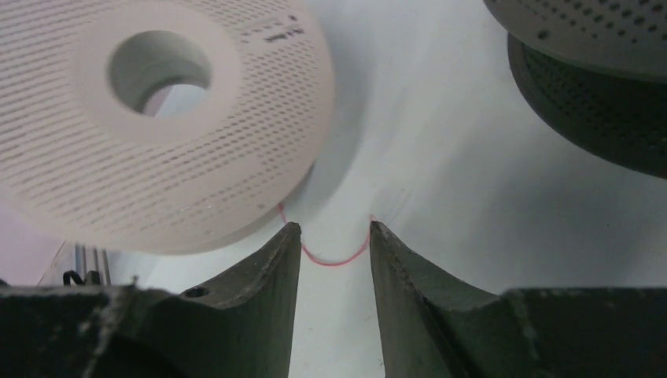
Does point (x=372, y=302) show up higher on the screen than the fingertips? No.
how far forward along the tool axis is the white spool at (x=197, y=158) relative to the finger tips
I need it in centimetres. 4.5 centimetres.
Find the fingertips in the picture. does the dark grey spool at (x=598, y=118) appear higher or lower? Higher.
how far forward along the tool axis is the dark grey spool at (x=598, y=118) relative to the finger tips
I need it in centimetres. 3.7 centimetres.
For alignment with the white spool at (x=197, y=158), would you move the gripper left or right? Left.
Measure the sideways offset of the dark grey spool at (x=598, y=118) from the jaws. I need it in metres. 0.116 metres to the right.
